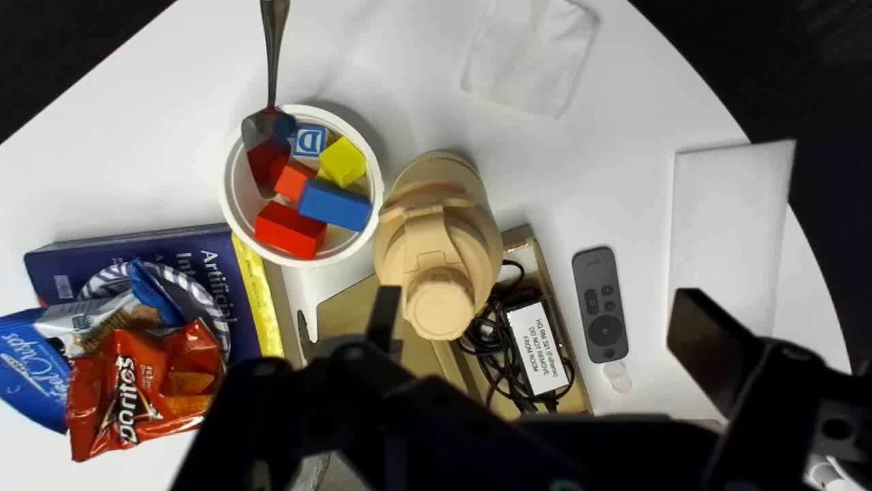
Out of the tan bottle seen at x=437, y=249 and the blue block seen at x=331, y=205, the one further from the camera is the blue block.
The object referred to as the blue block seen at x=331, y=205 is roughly 6 centimeters long.
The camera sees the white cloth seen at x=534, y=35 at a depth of 47 centimeters.
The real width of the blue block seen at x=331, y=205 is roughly 3 centimeters.
